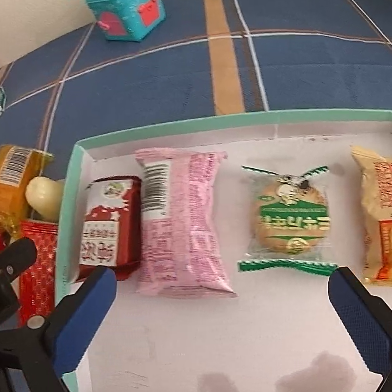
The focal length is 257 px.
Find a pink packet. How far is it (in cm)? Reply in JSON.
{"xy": [178, 228], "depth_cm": 14.5}
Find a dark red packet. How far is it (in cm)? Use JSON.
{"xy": [109, 228], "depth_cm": 16.4}
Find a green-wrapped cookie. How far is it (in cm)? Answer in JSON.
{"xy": [292, 220], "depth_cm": 15.7}
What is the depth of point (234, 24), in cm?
27.3
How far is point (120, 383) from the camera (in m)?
0.14
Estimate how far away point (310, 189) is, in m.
0.17
